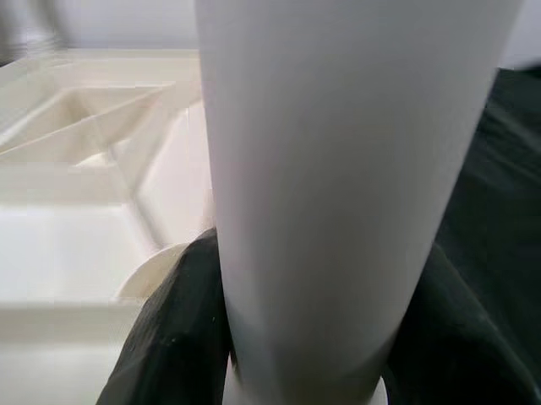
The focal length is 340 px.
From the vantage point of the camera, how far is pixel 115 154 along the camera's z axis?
0.299 m

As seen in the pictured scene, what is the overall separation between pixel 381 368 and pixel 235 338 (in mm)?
28

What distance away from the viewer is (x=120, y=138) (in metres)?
0.318

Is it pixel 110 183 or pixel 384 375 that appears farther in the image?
pixel 110 183

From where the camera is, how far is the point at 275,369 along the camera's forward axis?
2.41 inches

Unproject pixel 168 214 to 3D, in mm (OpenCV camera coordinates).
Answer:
(-71, 11, 235)

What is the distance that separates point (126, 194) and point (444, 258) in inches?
9.34

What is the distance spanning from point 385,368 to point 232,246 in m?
0.038

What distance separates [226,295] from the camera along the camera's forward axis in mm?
62

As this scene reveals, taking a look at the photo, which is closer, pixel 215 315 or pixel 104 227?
pixel 215 315

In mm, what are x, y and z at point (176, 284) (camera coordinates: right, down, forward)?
(-17, 16, 61)

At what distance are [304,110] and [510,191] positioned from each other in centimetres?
28.3

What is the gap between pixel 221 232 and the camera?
56 mm

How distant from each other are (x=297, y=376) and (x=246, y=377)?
0.012 meters

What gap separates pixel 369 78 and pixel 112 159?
0.291 metres

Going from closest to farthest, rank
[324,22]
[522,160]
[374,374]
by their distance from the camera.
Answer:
[324,22] < [374,374] < [522,160]

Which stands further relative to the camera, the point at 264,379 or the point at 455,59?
the point at 264,379

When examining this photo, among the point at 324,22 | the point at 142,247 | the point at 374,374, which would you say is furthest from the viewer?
the point at 142,247

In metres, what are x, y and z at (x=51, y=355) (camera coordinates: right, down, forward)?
(-0.099, 0.071, 0.154)

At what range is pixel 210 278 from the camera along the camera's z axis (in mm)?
62

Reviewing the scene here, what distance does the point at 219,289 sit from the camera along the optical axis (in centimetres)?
6.2

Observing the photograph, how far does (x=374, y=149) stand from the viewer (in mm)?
49

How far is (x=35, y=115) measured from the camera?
1.154 ft
